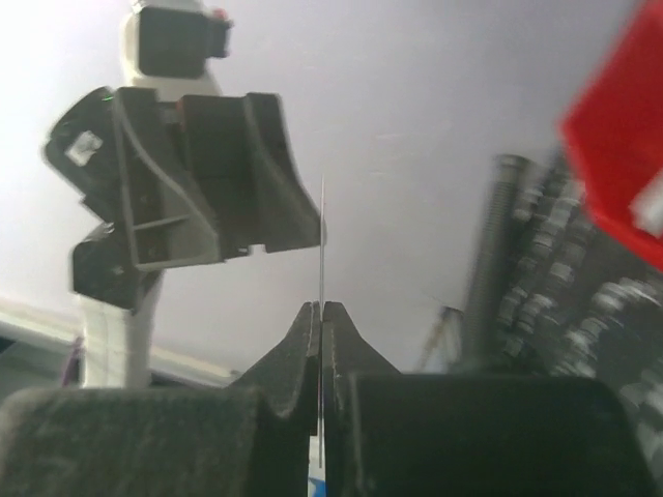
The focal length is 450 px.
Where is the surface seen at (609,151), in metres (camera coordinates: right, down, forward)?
(0.237, -0.082, 0.382)

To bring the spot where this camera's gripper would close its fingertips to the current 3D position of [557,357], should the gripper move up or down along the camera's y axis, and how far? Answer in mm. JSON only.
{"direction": "down", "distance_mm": 87}

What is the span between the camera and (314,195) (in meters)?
0.71

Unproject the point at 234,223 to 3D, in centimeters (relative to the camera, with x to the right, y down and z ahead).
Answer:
(-5.9, -1.5, 27.4)

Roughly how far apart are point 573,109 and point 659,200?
0.14 meters

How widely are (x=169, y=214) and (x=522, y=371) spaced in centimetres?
42.2

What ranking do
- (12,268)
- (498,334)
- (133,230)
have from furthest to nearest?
(12,268)
(498,334)
(133,230)

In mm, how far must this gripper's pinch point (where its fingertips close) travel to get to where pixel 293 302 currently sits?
666

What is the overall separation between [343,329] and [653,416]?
0.32 meters

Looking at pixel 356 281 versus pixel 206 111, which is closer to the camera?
pixel 206 111

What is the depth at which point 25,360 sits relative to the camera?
3057 mm

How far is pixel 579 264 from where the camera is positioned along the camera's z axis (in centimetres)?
45.4

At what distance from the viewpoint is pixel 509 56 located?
59.0cm

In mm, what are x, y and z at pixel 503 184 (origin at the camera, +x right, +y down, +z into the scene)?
(239, -88, 624)

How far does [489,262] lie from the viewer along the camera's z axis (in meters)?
0.59

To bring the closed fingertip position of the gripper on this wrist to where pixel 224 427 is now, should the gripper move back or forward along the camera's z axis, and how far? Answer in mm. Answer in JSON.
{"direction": "back", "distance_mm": 118}

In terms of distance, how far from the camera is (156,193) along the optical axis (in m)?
0.24

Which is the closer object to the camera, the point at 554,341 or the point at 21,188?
the point at 554,341

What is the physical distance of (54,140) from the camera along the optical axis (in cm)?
31.1

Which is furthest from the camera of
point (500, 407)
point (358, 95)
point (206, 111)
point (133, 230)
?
point (358, 95)

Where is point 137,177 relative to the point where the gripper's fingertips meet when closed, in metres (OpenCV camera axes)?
(-0.101, -0.058, 0.090)

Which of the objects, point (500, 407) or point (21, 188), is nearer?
point (500, 407)

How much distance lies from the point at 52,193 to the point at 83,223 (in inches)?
2.63

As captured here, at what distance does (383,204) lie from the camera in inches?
27.76

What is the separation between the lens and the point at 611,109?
0.39m

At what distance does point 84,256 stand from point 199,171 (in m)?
0.15

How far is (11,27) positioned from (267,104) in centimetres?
58.9
